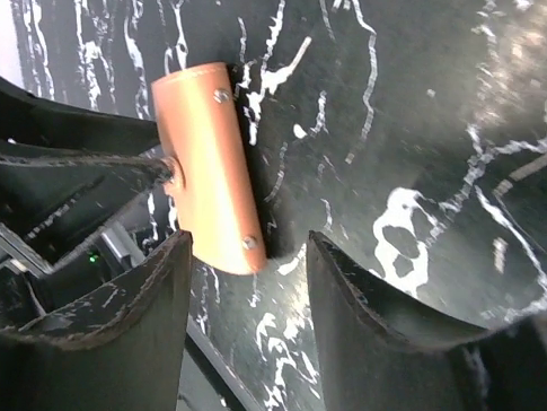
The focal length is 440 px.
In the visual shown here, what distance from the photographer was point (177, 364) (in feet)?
0.400

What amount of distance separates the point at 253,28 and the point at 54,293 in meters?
0.342

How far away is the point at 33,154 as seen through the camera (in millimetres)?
205

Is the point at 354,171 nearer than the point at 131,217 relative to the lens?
Yes

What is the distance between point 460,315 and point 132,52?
0.820 feet

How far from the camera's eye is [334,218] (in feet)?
0.622

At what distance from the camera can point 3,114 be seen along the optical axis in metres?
0.243

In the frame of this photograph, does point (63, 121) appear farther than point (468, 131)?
Yes

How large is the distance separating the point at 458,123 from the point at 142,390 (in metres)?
0.114

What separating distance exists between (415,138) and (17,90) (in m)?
0.226

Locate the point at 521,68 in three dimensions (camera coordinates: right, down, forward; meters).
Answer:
(0.066, -0.037, 0.118)

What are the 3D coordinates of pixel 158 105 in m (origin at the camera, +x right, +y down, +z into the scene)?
(-0.062, -0.054, 0.233)

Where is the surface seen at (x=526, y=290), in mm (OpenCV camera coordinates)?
(76, 26, 137)

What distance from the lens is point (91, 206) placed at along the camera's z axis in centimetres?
23.0

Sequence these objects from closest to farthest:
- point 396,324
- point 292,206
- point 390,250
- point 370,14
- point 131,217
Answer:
point 396,324
point 370,14
point 390,250
point 292,206
point 131,217

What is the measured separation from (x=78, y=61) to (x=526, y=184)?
36.6 cm

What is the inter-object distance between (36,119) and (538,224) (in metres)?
0.253

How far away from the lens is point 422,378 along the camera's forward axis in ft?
0.172

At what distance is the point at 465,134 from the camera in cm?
13.5

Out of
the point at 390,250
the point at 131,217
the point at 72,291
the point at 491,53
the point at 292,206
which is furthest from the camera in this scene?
the point at 72,291

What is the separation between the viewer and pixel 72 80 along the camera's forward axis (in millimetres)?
398

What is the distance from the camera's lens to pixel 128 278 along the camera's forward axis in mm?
100

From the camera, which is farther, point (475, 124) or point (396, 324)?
point (475, 124)
